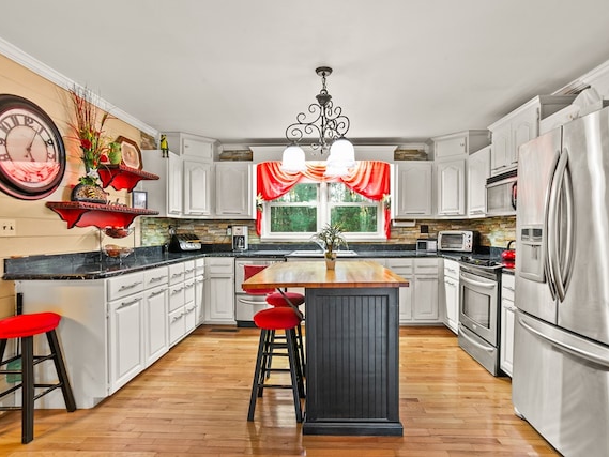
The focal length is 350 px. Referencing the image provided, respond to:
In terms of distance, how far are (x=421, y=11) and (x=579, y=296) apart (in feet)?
5.62

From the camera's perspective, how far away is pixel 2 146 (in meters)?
2.39

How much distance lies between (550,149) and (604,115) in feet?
1.19

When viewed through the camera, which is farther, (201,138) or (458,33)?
(201,138)

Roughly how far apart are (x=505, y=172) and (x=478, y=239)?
4.87ft

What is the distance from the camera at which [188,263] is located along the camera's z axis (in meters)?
3.95

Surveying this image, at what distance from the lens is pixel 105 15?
6.61ft

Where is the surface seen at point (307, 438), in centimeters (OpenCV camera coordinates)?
(2, 126, 211)

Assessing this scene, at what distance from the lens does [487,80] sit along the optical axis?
2815 mm

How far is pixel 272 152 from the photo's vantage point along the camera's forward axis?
4773 millimetres

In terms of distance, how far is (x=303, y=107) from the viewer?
3.47 metres

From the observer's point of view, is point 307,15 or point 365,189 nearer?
point 307,15

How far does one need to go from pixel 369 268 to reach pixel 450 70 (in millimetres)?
1630

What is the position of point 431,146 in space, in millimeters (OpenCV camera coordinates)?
(1744, -1126, 4763)

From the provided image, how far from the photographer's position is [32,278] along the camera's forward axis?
2.44 meters

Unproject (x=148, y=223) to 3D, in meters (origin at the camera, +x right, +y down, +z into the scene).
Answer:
(-1.87, -0.06, 4.28)

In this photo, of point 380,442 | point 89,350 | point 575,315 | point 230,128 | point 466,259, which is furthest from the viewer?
point 230,128

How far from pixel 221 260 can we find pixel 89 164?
1.84 metres

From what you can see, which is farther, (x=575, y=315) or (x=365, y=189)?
(x=365, y=189)

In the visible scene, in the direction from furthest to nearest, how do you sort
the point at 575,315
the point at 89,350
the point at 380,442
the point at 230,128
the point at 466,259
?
the point at 230,128 > the point at 466,259 > the point at 89,350 > the point at 380,442 > the point at 575,315

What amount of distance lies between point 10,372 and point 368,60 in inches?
120

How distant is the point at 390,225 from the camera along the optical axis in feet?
16.0

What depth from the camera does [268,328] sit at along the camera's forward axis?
7.57 feet
